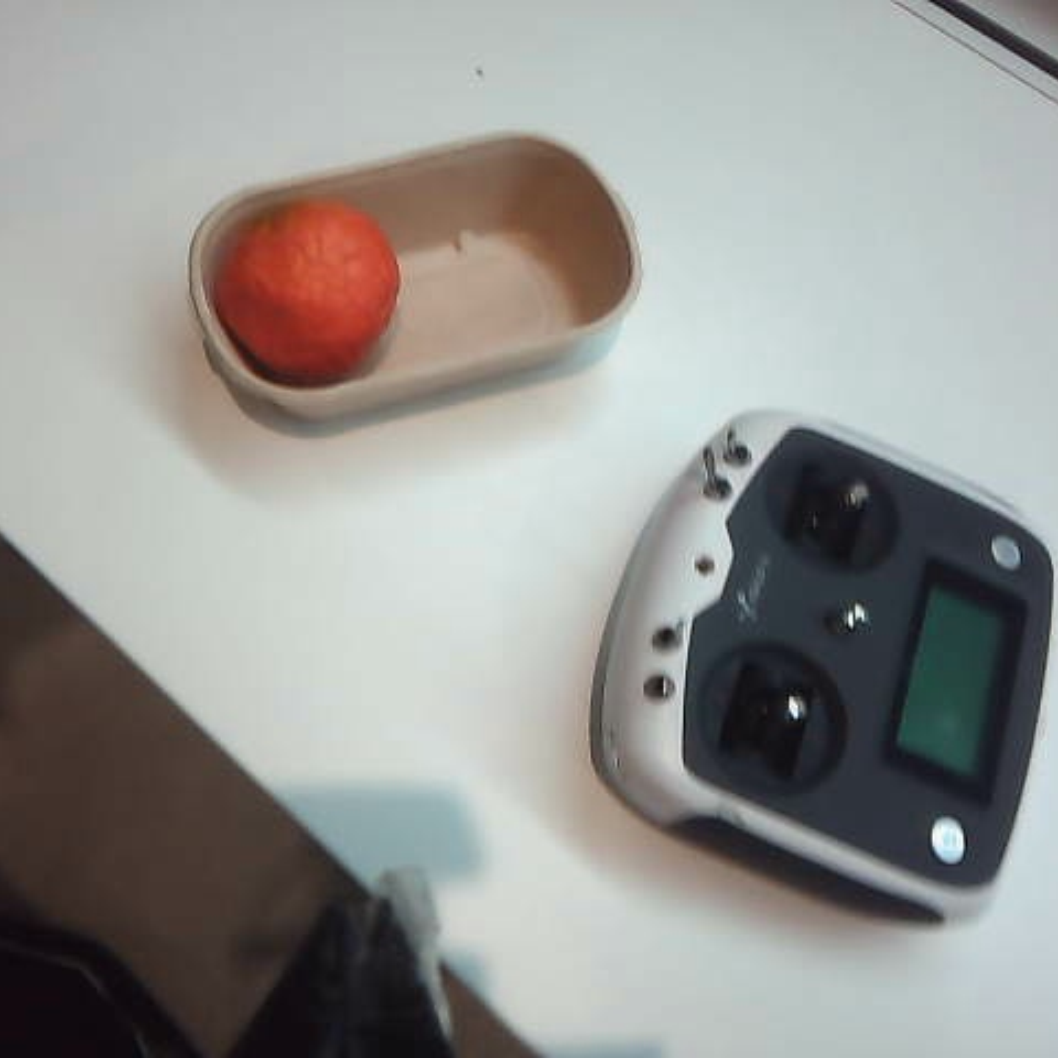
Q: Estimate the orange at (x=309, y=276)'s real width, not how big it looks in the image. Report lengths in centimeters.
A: 6.8 centimeters.
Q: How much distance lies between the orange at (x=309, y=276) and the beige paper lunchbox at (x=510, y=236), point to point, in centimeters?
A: 13.2 centimeters.
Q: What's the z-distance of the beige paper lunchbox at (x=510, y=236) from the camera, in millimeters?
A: 489 millimeters.
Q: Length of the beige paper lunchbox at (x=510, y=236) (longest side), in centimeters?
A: 18.9 centimeters.
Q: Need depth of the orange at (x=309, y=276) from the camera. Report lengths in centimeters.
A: 39.6 centimeters.
